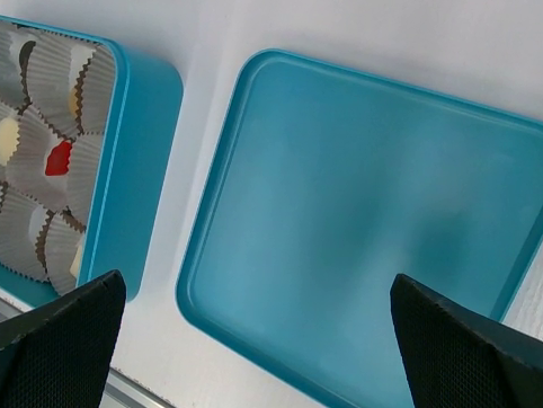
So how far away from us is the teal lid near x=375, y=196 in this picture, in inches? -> That's 9.8 in.
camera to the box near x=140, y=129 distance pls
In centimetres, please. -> Looks like 27.5 cm.
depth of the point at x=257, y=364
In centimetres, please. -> The point at x=257, y=364 sits about 27.8 cm away.
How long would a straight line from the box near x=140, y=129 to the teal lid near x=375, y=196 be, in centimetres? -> About 14.8 cm.
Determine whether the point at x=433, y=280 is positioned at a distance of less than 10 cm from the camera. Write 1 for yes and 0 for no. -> 0
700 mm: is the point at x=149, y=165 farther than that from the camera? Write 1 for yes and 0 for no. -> 0
